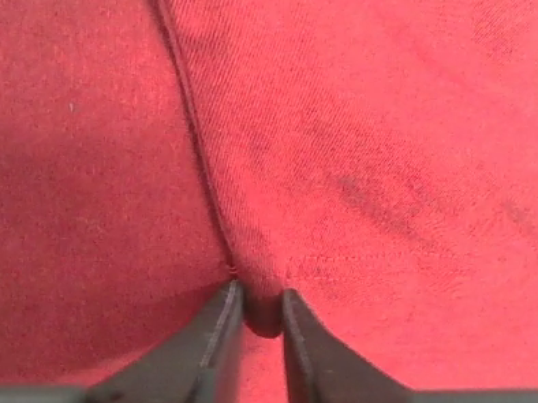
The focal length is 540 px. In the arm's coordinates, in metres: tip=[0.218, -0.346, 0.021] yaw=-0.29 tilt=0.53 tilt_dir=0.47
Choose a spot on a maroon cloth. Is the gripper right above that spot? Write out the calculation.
Maroon cloth: pixel (423, 114)
Spot straight below the gripper: (257, 298)
Error right in the image ≈ 0.041 m
Error up in the image ≈ 0.050 m
Image right, in the arm's axes = (cos(yaw), sin(yaw)) = (cos(-0.29), sin(-0.29)) = (0.958, -0.286)
Image up, in the arm's axes = (-sin(yaw), cos(yaw)) = (0.286, 0.958)
Move = error right × image right + error up × image up = 0.041 × (0.958, -0.286) + 0.050 × (0.286, 0.958) = (0.054, 0.036) m
Goal = tip + move = (0.218, -0.346) + (0.054, 0.036) = (0.272, -0.310) m
Length of the move = √(0.054² + 0.036²) = 0.065 m
Lined up (within 0.02 m)? 0.065 ≥ 0.02, so no
